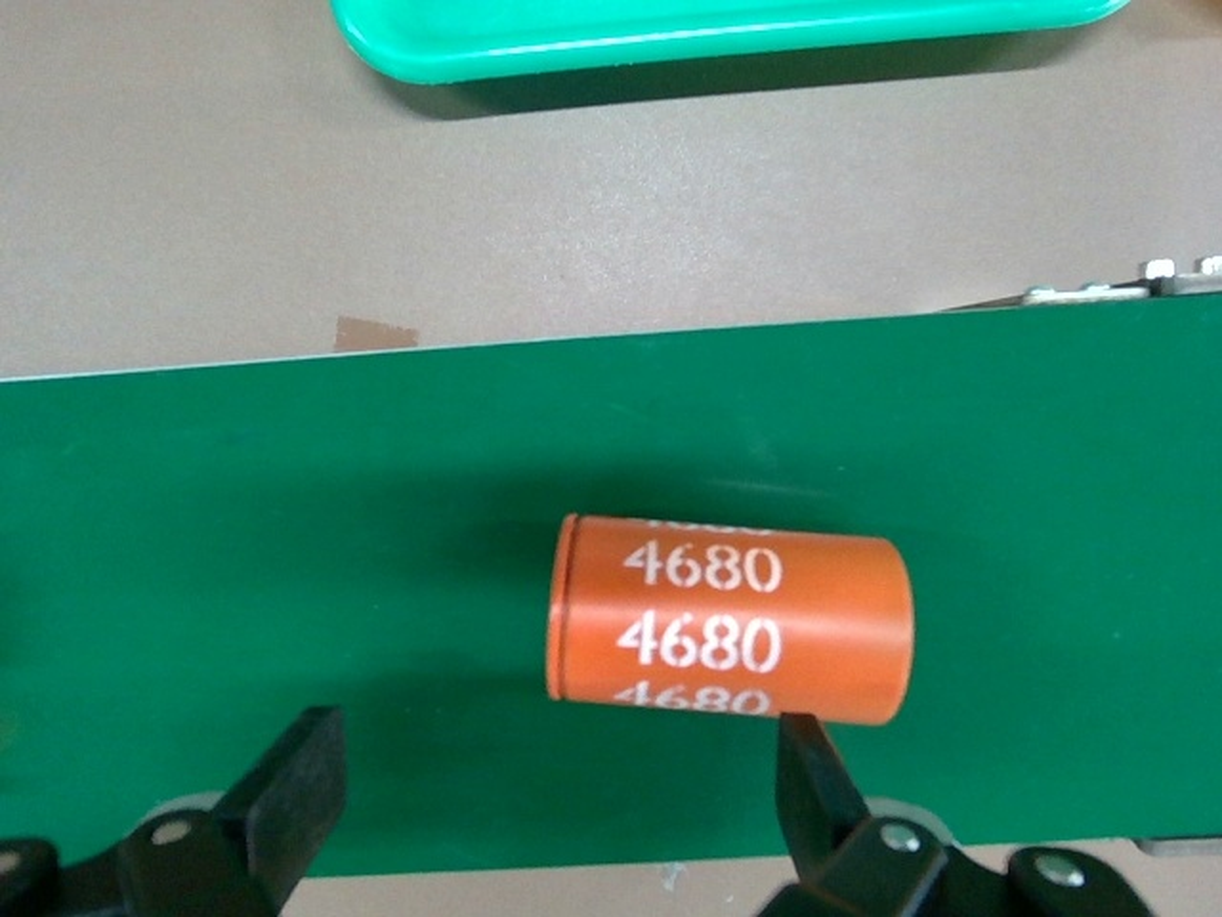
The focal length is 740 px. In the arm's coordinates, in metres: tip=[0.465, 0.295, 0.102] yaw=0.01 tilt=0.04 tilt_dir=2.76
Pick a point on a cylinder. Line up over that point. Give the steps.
Cylinder: pixel (676, 616)
Where the gripper would land: (579, 666)
Offset right in the picture ≈ 0.023 m
Offset up in the picture ≈ 0.032 m
Picture right, in the arm's axes = (cos(yaw), sin(yaw)) = (cos(0.01), sin(0.01)) = (1.000, 0.010)
Picture up, in the arm's axes = (-sin(yaw), cos(yaw)) = (-0.010, 1.000)
Move = offset right × picture right + offset up × picture up = 0.023 × (1.000, 0.010) + 0.032 × (-0.010, 1.000) = (0.023, 0.032) m
New position = tip + move = (0.465, 0.295) + (0.023, 0.032) = (0.488, 0.327) m
Length of the move = √(0.023² + 0.032²) = 0.039 m
Lined up already (within 0.02 m)? 0.039 ≥ 0.02, so no
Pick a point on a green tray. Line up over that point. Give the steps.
Green tray: pixel (413, 39)
Where the gripper would land: (579, 666)
Offset right in the picture ≈ -0.054 m
Offset up in the picture ≈ 0.187 m
Picture right, in the arm's axes = (cos(yaw), sin(yaw)) = (cos(0.01), sin(0.01)) = (1.000, 0.010)
Picture up, in the arm's axes = (-sin(yaw), cos(yaw)) = (-0.010, 1.000)
Move = offset right × picture right + offset up × picture up = -0.054 × (1.000, 0.010) + 0.187 × (-0.010, 1.000) = (-0.056, 0.186) m
New position = tip + move = (0.465, 0.295) + (-0.056, 0.186) = (0.409, 0.481) m
Length of the move = √((-0.056)² + 0.186²) = 0.194 m
Lined up already (within 0.02 m)? 0.194 ≥ 0.02, so no
